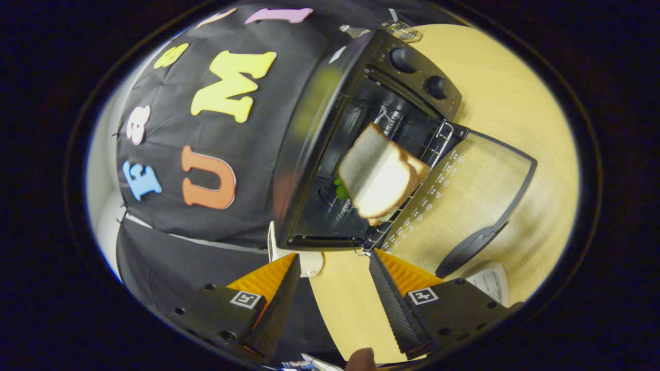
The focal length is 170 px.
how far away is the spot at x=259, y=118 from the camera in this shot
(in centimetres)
Around 50.8 cm.
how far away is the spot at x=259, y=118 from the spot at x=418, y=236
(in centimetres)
That's roughly 62.1 cm.
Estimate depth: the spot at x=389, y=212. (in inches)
That's 7.1 in.
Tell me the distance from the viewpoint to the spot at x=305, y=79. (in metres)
Roughly 0.470 m from the viewpoint.
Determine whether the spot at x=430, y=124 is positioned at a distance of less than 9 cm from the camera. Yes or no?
no
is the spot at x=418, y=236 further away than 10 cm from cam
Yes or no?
yes
